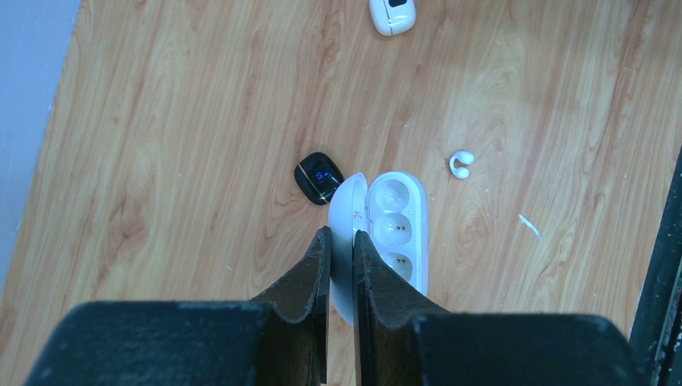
**camera to the spot at pixel column 84, row 277 distance pls
a. 11 inches b. 7 inches c. 17 inches**
c

**camera to the spot at pixel column 292, row 238 distance pls
a. 15 inches b. 10 inches**
a

**camera to the spot at pixel column 444, row 282 distance pls
a. 14 inches b. 20 inches**
a

**camera to the spot at pixel column 493, row 225 distance pls
a. 8 inches b. 14 inches**
b

**camera to the spot at pixel column 289, row 174 distance pls
a. 15 inches b. 10 inches c. 4 inches d. 7 inches**
a

**camera to the spot at pixel column 243, row 269 distance pls
a. 15 inches b. 9 inches**
a

